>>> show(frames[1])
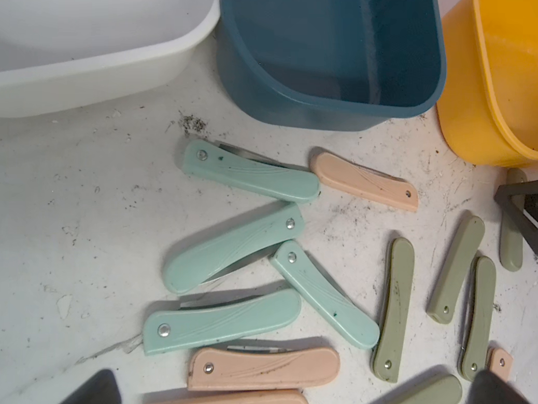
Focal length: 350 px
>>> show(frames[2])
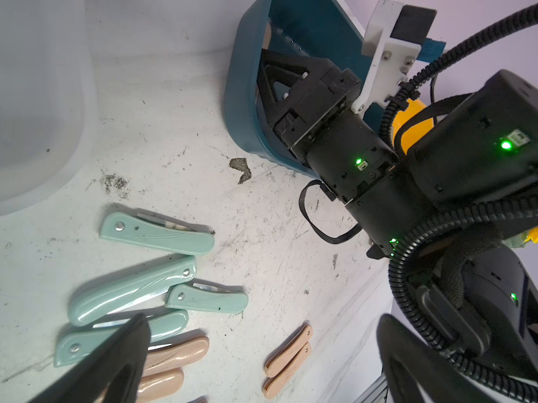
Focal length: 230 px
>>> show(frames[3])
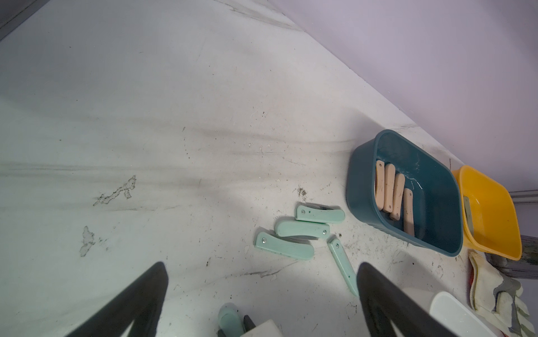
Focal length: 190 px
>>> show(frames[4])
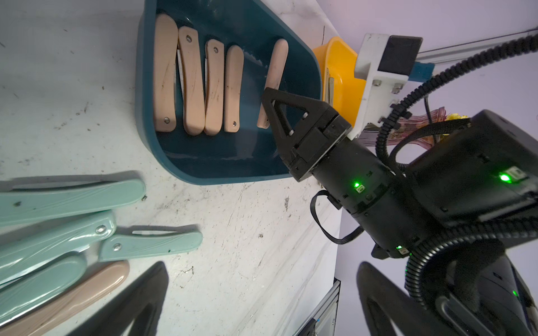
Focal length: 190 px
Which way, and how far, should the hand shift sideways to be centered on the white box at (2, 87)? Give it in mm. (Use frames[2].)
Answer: left 158
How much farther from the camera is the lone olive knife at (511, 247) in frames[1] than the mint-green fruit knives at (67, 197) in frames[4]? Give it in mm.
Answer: 197
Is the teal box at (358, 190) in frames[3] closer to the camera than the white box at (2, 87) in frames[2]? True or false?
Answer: False.
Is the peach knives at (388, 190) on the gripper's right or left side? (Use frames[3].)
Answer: right
